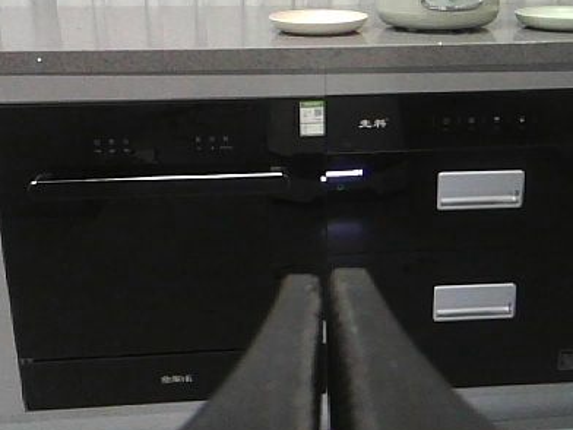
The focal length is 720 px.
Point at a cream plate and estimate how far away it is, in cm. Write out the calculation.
Location: (304, 22)
Edges: (272, 21), (364, 21)
Apparent span = 364 - 272 = 92 px
Real span: about 17.4 cm
Distance = focal length * real span / apparent span = 720 * 17.4 / 92 = 136.2 cm
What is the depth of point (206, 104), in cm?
126.6
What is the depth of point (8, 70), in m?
1.216
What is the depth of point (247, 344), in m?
1.412
